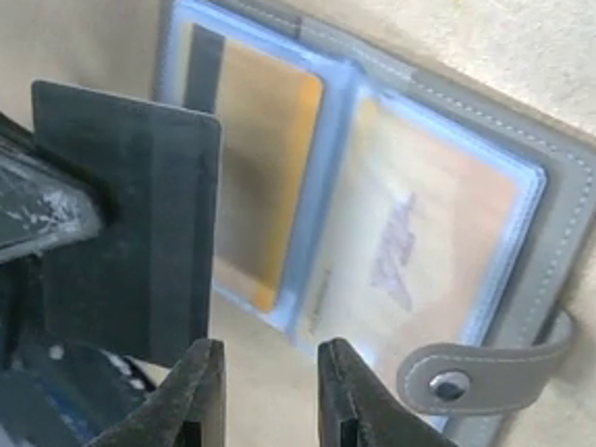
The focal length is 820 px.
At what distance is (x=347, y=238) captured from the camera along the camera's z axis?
0.794ft

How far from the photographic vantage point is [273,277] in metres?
0.267

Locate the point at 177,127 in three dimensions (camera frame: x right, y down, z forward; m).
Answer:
(-0.031, -0.024, 0.211)

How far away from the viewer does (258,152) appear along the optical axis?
0.253 m

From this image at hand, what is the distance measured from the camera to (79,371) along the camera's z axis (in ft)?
1.291

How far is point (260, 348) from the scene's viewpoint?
0.980 feet

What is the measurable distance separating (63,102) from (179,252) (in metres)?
0.051

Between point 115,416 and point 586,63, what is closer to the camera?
point 586,63

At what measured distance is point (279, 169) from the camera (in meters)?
0.251

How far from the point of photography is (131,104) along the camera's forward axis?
215 mm

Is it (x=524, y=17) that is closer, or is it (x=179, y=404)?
(x=179, y=404)

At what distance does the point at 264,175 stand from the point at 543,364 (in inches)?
4.06

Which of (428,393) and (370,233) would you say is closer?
(428,393)

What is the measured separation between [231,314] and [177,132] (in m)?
0.111

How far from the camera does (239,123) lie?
254 mm

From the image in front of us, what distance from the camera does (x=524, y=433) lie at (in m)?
0.227

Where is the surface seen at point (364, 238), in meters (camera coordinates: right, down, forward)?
(0.019, 0.004, 0.237)

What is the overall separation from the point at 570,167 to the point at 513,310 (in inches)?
1.53

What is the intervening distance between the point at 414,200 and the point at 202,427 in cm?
13.3

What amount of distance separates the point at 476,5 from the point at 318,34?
5.1 centimetres

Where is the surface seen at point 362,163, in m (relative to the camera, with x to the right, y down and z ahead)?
(0.018, -0.017, 0.231)

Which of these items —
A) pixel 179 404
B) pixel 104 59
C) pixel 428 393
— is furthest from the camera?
pixel 104 59

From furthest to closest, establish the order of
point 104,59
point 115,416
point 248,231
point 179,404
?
point 115,416 → point 104,59 → point 248,231 → point 179,404
